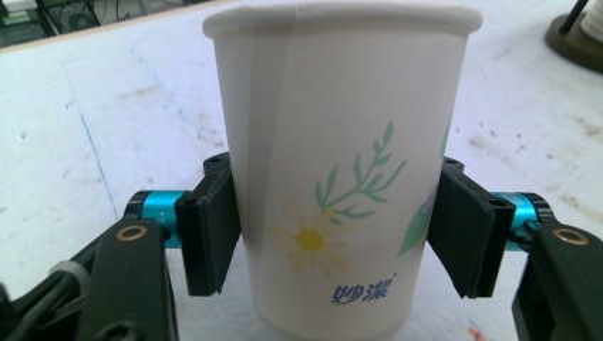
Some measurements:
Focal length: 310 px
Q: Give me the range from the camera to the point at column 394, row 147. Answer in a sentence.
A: The distance from the camera to the point at column 394, row 147 is 6.6 cm.
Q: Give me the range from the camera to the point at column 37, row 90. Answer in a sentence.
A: The distance from the camera to the point at column 37, row 90 is 22.3 cm.
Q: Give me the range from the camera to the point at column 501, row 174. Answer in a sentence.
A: The distance from the camera to the point at column 501, row 174 is 16.4 cm.
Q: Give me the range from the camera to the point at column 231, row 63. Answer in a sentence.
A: The distance from the camera to the point at column 231, row 63 is 6.8 cm.
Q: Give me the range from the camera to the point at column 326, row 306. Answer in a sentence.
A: The distance from the camera to the point at column 326, row 306 is 7.8 cm.
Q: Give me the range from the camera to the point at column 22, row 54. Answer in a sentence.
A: The distance from the camera to the point at column 22, row 54 is 26.0 cm.
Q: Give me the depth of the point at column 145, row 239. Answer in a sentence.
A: Relative to the camera, the point at column 145, row 239 sits at a depth of 6.3 cm.
